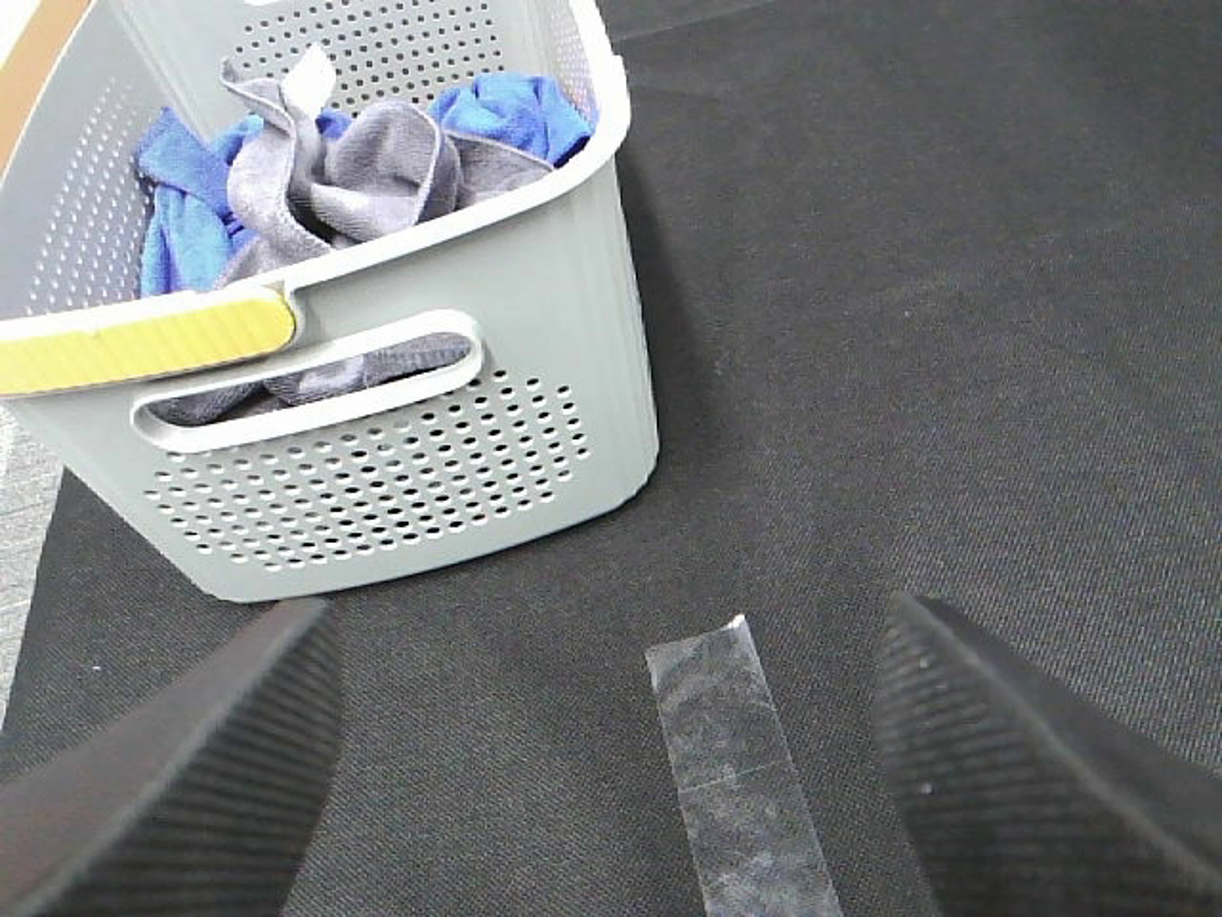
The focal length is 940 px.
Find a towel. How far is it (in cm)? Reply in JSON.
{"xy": [361, 172], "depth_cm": 48.6}
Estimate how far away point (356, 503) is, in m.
0.380
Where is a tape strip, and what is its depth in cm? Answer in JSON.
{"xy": [737, 763], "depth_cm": 35.7}
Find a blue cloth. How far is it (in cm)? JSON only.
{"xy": [506, 113], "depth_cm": 51.2}
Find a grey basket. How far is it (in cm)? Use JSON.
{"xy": [401, 461], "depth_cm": 36.5}
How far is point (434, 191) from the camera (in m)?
0.428
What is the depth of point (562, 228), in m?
0.306
